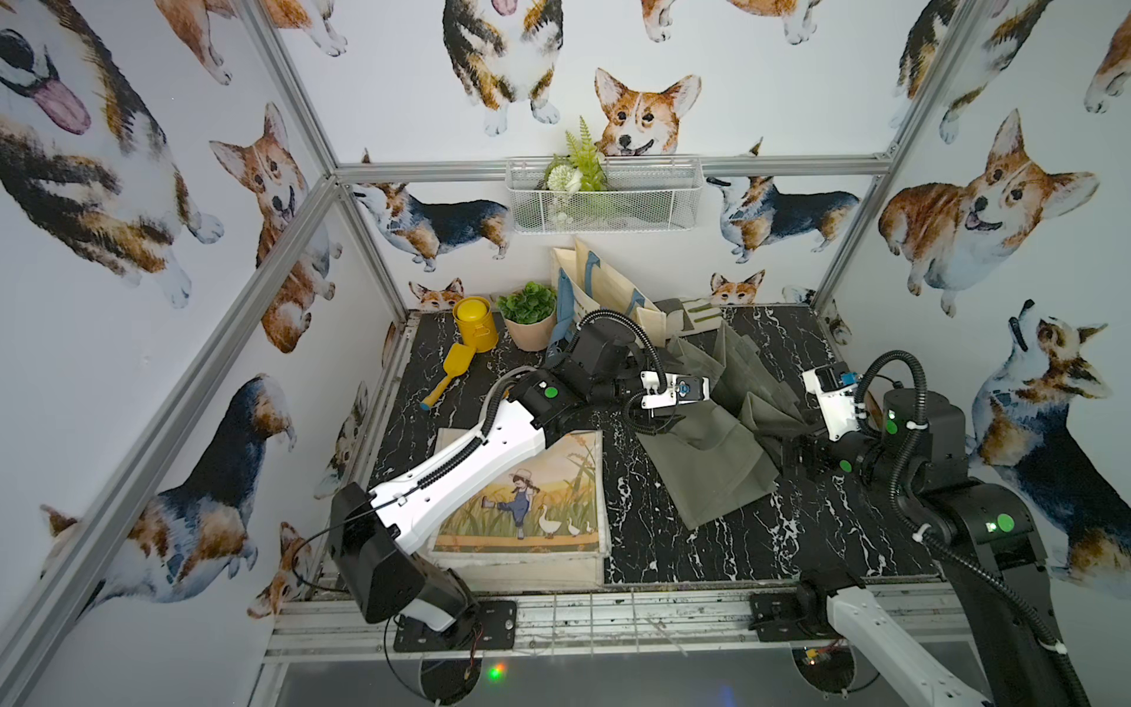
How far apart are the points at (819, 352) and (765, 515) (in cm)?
49.1
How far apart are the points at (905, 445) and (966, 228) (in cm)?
58.5
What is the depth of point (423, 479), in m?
0.434
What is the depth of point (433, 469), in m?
0.452
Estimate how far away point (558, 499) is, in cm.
86.0
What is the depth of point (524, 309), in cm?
104.7
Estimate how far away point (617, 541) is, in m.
0.846
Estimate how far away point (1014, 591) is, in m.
0.386
